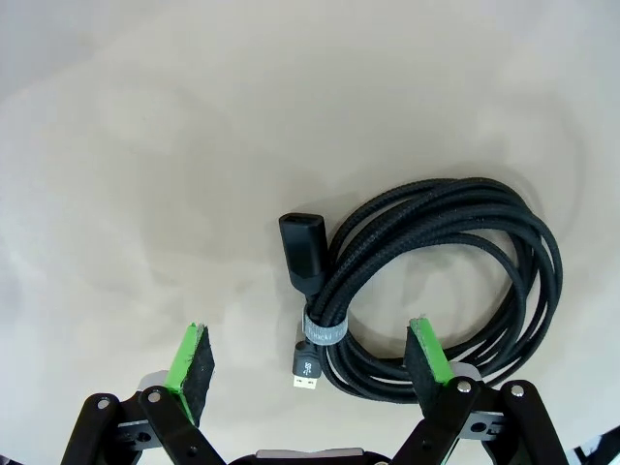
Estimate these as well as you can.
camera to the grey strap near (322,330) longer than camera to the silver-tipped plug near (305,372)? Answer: no
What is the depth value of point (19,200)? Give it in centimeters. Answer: Point (19,200) sits about 12.4 cm away.
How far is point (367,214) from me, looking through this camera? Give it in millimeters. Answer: I'd say 138 mm.
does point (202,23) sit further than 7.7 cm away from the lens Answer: yes
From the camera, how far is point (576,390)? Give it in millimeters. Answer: Roughly 238 mm.
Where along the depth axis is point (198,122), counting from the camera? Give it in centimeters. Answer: It's about 12.0 cm away.
